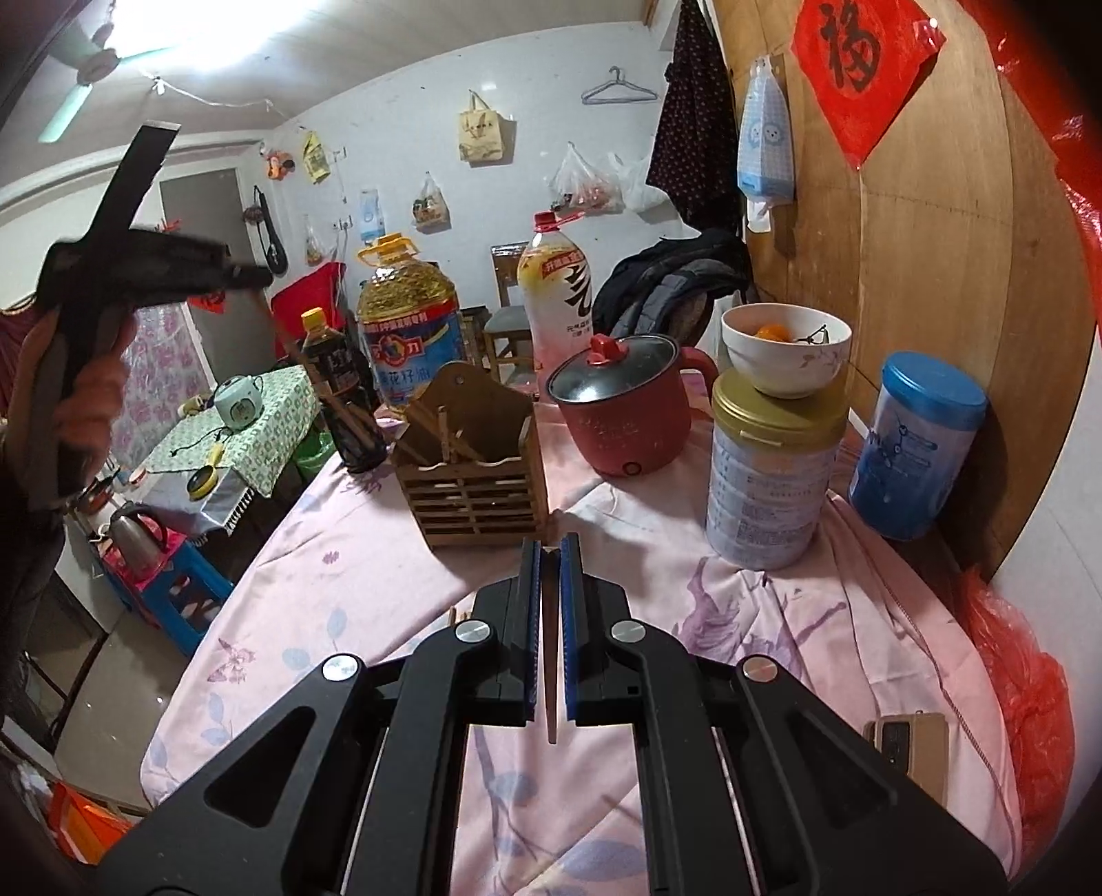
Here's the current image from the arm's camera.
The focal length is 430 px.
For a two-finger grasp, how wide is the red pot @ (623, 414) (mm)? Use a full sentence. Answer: From the image, the width of the red pot @ (623, 414) is estimated at 157 millimetres.
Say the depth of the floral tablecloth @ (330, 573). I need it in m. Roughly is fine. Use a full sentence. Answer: The floral tablecloth @ (330, 573) is at a depth of 0.46 metres.
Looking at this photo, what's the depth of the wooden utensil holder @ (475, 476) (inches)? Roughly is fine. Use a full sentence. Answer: In camera coordinates, the wooden utensil holder @ (475, 476) has a depth of 16 inches.
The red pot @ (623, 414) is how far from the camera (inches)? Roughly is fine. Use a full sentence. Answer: The depth of the red pot @ (623, 414) is 18 inches.
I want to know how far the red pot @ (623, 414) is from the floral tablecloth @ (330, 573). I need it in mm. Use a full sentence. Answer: Going straight from the red pot @ (623, 414) to the floral tablecloth @ (330, 573) covers 402 millimetres.
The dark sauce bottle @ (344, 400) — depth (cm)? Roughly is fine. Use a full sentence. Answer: The camera sees the dark sauce bottle @ (344, 400) at a depth of 59 centimetres.
